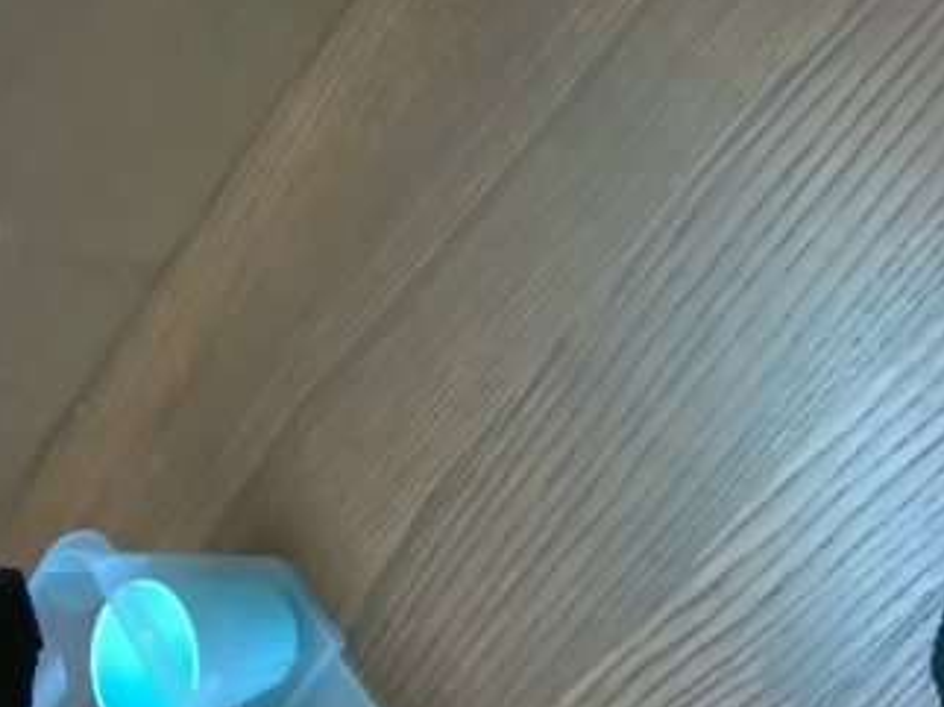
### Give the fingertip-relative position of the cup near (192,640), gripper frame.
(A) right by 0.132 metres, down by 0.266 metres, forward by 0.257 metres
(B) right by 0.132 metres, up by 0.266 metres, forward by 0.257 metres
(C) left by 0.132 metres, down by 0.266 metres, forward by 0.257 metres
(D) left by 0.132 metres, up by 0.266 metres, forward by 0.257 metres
C

